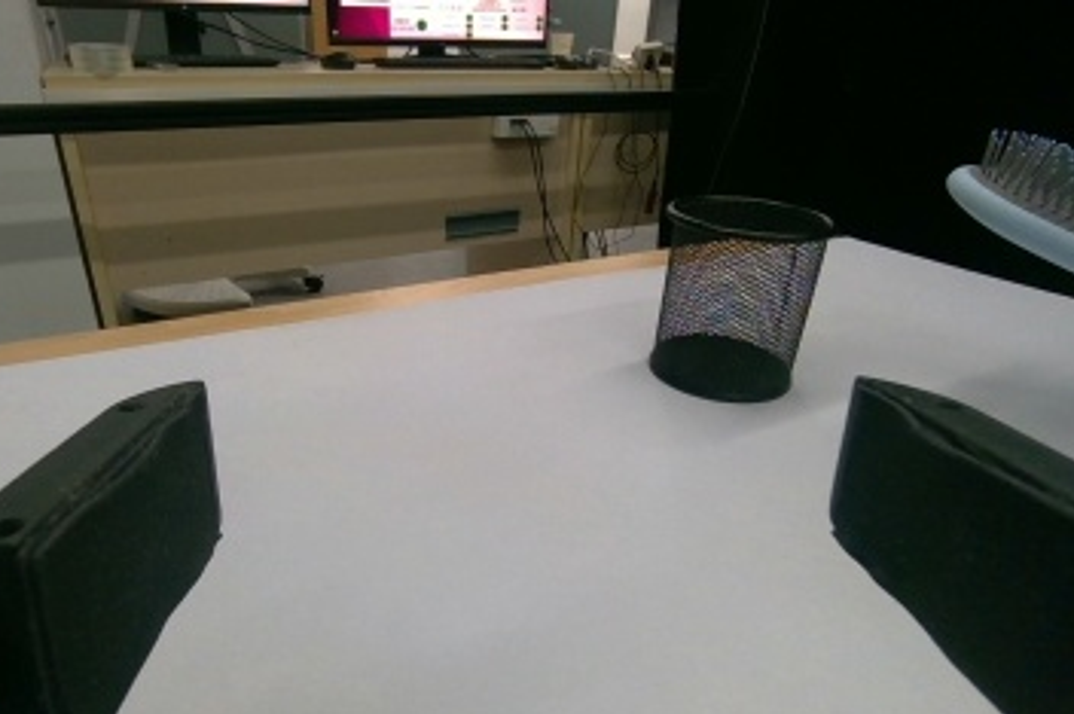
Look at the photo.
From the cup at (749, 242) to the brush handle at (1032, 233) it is 12.4 cm.
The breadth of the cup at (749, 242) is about 7.6 cm.
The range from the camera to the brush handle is 30.6 cm.
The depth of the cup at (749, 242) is 33.1 cm.
